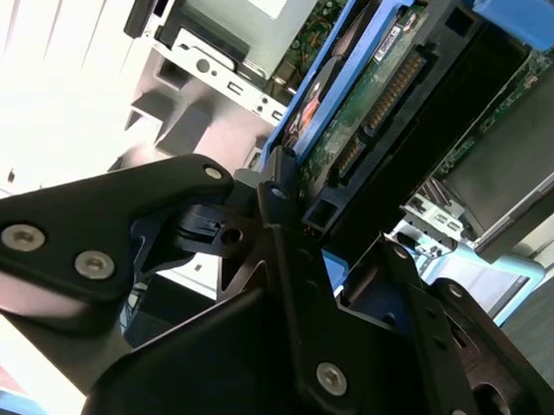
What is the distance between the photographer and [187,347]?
6.6 cm

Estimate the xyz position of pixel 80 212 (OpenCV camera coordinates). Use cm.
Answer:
(-3.9, 0.1, 7.9)

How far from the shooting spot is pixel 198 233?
0.373 feet

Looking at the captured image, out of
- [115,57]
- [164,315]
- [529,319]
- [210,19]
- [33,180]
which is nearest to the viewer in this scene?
[210,19]

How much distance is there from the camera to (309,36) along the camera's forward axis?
40.7 centimetres

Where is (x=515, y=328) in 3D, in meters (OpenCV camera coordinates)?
(1.121, 0.570, 1.799)

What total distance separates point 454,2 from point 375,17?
0.131ft

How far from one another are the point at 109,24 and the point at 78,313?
447 millimetres

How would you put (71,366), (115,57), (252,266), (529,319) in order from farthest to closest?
(529,319)
(115,57)
(252,266)
(71,366)

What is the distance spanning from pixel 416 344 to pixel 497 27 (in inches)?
2.97

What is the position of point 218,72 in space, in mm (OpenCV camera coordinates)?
(-41, -95, 280)

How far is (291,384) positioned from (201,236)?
6.0 centimetres

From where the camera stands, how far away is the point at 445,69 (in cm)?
10.0

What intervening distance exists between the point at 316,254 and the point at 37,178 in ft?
1.810

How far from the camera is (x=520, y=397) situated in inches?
3.63

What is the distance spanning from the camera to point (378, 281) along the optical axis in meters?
0.114

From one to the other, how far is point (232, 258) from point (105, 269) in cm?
4.9

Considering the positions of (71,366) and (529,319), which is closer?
(71,366)

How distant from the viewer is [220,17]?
0.904ft

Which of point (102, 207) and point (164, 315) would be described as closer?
point (102, 207)

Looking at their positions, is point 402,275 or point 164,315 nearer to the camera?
point 402,275

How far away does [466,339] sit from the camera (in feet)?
0.357

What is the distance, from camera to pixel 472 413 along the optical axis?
0.240ft
